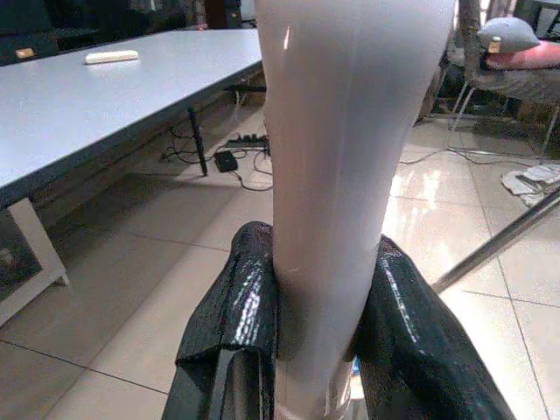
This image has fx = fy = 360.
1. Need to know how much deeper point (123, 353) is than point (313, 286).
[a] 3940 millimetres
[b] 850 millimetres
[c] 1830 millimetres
[b] 850 millimetres
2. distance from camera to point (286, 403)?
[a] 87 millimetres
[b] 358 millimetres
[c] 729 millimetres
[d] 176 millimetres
[a] 87 millimetres
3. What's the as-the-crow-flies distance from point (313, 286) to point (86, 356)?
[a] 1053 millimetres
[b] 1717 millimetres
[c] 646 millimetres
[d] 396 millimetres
[a] 1053 millimetres
